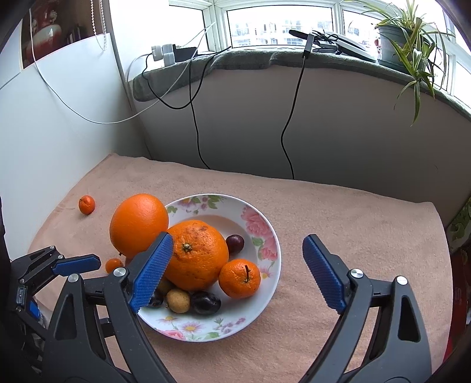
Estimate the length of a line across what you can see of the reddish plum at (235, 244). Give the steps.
Real size ≈ 2.2 cm
Edges: (233, 234), (238, 253)
Size in the image = sqrt((238 - 233)^2 + (253 - 234)^2) = 20 px
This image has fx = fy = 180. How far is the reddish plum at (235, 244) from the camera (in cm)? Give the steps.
Depth = focal length * real size / size in the image = 180 * 2.2 / 20 = 19.8 cm
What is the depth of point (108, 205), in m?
0.300
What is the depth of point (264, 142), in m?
0.404
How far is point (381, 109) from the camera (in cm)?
24.9
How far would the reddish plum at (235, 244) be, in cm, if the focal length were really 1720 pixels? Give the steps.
Depth = focal length * real size / size in the image = 1720 * 2.2 / 20 = 189.2 cm
